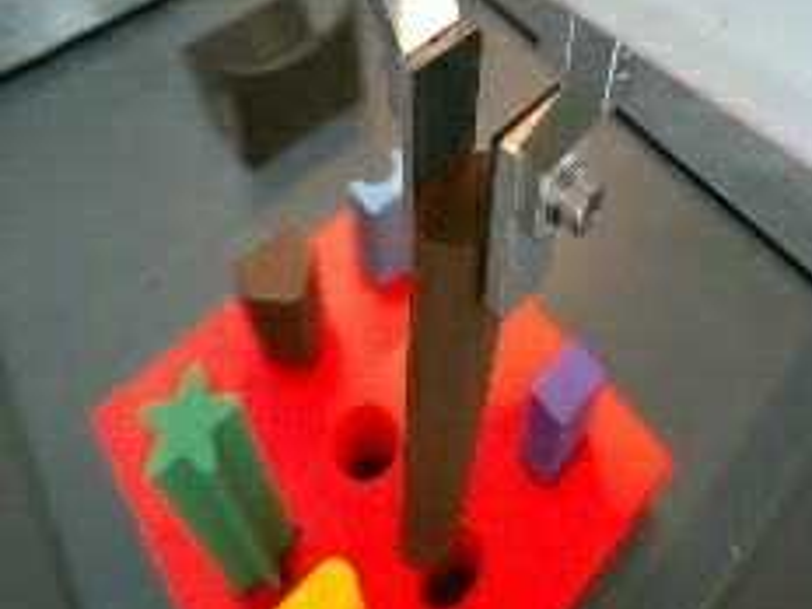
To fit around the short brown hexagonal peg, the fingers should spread 35 mm.
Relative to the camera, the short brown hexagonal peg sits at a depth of 281 mm.
